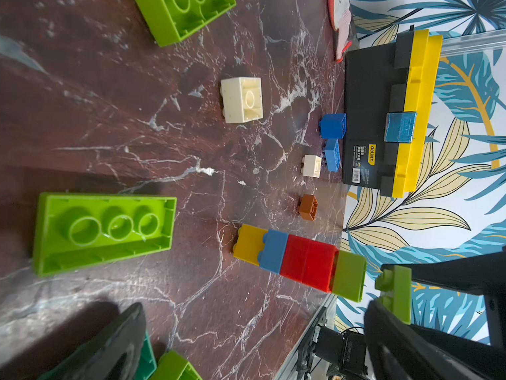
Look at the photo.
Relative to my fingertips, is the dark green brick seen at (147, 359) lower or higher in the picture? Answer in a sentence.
In the picture, the dark green brick seen at (147, 359) appears lower than the fingertips.

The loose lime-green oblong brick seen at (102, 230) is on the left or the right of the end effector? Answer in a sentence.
To reach the loose lime-green oblong brick seen at (102, 230), the hand has to go left.

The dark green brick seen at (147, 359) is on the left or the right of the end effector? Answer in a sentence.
To reach the dark green brick seen at (147, 359), the hand has to go left.

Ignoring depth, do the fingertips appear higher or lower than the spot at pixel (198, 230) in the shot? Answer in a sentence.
The fingertips are lower in the shot.

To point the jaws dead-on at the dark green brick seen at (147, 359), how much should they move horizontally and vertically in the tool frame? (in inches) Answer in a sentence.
Aligning the claw with the dark green brick seen at (147, 359) in the gripper frame takes 2.4 inches to the left and 2.2 inches down.

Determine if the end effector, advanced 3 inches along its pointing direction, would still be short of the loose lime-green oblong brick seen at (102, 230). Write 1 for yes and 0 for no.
0

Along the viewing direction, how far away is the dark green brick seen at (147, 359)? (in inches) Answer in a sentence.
Relative to the camera, the dark green brick seen at (147, 359) sits at a depth of 5.1 inches.

